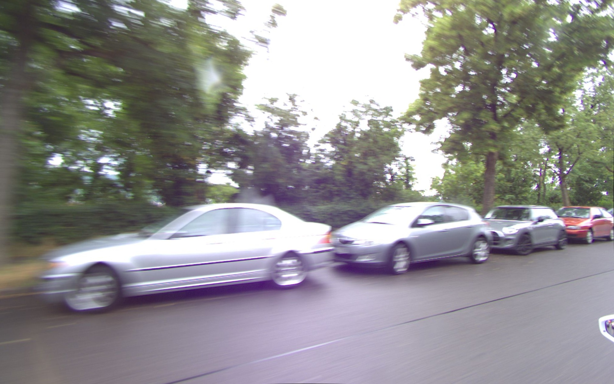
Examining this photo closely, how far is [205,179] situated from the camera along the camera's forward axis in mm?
11766

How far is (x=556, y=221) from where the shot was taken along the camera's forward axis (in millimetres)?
10495

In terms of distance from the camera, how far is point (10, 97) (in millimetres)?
5750

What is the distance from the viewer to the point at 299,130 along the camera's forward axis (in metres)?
12.2

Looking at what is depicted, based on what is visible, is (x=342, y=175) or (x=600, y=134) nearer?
(x=342, y=175)

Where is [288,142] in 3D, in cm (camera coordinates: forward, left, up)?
(1333, 86, 210)

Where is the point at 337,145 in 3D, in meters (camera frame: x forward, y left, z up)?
(16.60, -1.51, 2.47)

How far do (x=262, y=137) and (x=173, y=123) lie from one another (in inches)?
229

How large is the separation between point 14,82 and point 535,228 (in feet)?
43.5

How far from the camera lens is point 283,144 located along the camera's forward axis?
44.6 ft

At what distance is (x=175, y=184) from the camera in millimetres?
10908

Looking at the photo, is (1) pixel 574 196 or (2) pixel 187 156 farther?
(1) pixel 574 196

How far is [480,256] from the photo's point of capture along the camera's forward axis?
26.0 ft

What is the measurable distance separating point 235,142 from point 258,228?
6.53 meters

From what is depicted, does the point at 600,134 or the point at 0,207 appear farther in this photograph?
the point at 600,134

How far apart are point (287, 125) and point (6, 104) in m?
9.15

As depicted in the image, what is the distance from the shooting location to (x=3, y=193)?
18.9 ft

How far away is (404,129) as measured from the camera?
54.9 feet

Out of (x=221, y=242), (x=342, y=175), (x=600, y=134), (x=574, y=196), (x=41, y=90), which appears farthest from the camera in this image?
(x=574, y=196)

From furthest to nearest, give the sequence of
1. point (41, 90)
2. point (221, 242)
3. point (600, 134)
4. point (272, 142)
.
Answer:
point (600, 134) → point (272, 142) → point (41, 90) → point (221, 242)

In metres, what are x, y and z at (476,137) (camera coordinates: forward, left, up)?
(11.76, -6.27, 2.06)

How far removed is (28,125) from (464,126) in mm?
14131

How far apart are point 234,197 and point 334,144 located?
22.4 feet
